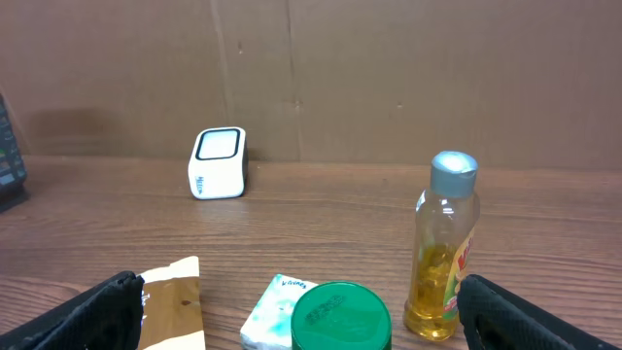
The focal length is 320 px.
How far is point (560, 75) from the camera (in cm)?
49.4
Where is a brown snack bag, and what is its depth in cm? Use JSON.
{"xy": [171, 331], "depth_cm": 22.5}
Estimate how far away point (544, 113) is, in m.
0.520
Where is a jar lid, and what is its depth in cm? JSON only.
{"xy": [340, 316], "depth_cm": 20.8}
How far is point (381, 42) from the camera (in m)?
0.531
